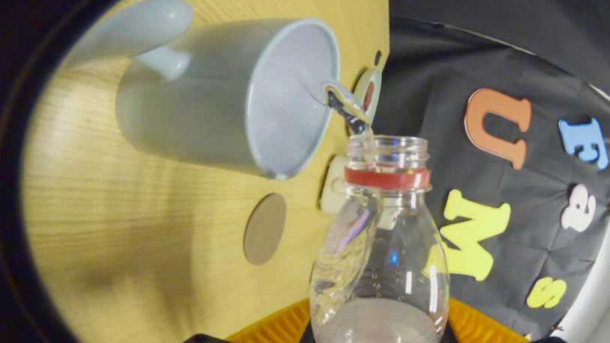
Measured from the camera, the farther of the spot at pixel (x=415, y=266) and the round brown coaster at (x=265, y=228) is the round brown coaster at (x=265, y=228).
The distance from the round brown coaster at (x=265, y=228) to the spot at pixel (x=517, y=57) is 123.6cm.
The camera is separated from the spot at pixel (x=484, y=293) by 65.7cm.
